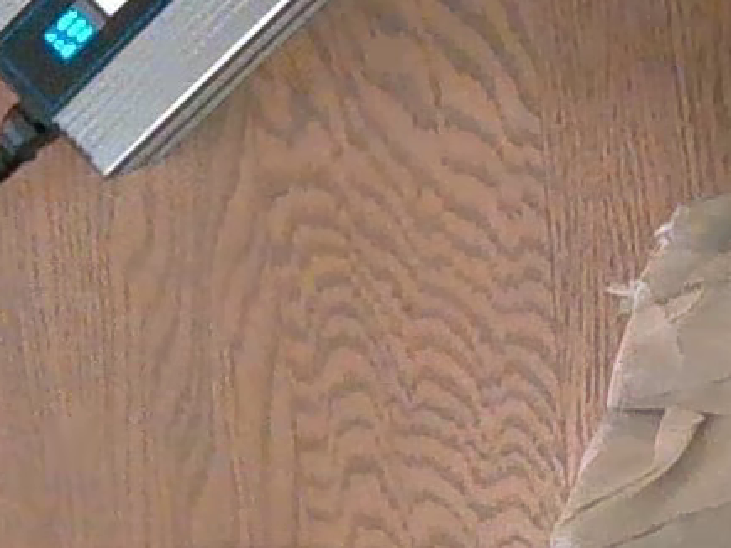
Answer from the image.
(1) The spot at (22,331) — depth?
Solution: ~60.3 cm
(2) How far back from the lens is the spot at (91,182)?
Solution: ~57.1 cm
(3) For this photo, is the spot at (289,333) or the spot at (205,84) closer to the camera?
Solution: the spot at (205,84)
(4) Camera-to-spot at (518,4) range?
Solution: ~49.2 cm
